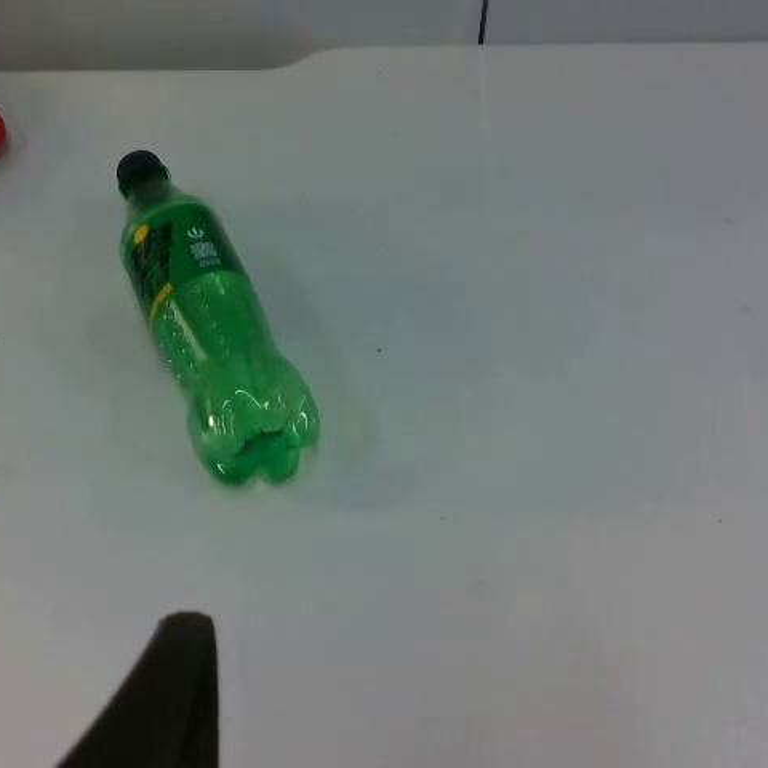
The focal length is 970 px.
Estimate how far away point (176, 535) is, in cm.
45.6
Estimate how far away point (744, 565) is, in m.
0.428
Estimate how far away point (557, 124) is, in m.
0.646
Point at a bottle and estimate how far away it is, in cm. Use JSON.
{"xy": [252, 420], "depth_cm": 44.8}
